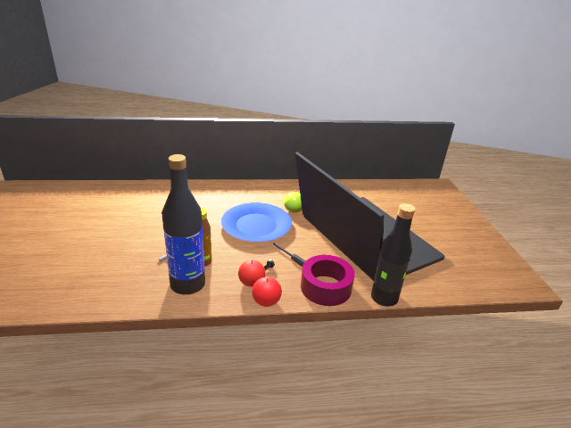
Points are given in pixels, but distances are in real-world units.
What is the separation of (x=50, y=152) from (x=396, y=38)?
111.59 inches

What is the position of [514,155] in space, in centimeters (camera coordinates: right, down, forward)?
(185.5, -47.4, 343.6)

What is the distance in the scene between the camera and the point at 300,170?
107.4cm

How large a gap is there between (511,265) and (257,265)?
0.64 m

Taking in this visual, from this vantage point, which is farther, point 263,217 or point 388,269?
point 263,217

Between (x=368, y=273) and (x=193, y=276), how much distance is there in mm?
395

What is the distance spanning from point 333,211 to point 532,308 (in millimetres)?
498

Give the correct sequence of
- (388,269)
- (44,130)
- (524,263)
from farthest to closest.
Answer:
(44,130)
(524,263)
(388,269)

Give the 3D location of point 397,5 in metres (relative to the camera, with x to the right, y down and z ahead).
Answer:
(0.848, -1.577, 3.210)

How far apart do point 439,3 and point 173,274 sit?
10.260 ft

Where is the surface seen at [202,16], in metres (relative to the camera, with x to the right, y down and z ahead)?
(-0.708, -1.695, 3.636)

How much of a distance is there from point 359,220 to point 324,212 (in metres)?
0.16

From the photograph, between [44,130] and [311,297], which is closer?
[311,297]

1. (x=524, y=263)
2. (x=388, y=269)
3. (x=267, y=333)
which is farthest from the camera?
(x=267, y=333)

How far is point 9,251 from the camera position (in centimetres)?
98.3

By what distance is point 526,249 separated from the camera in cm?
233.5

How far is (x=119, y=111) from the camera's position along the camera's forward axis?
373.1cm

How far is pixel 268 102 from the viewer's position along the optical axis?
3.88 m

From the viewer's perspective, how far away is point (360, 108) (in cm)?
368.0

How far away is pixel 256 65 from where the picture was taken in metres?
3.73

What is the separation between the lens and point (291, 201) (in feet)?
3.82

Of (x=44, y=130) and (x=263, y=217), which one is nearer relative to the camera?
(x=263, y=217)

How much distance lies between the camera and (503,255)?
1087mm
